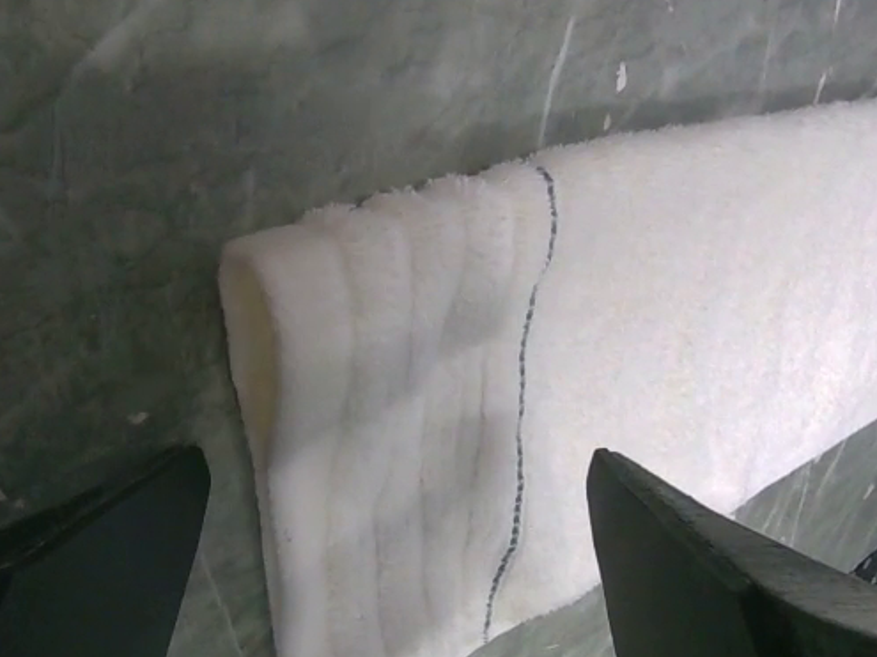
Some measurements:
The side-to-side move that centers the gripper on the towel at pixel (675,294) is 80 millimeters to the right.
The axial distance from the jaws to the towel at pixel (675,294) is 79 millimeters.
